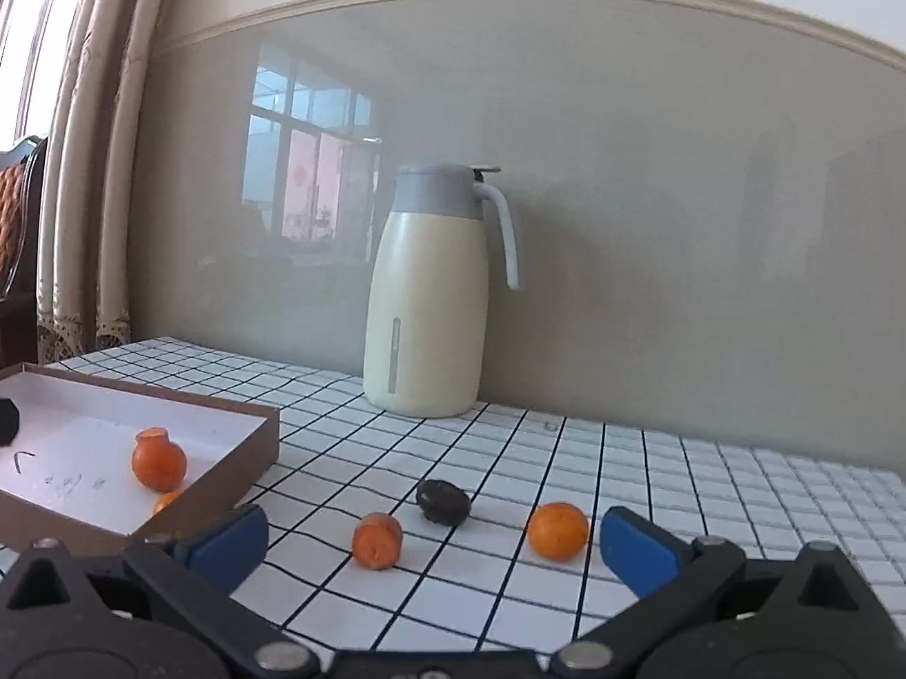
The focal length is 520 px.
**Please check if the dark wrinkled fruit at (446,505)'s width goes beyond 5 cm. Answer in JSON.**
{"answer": false}

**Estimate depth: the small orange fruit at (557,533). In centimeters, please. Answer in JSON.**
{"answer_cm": 30.7}

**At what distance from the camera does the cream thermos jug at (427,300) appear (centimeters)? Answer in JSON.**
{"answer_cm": 51.8}

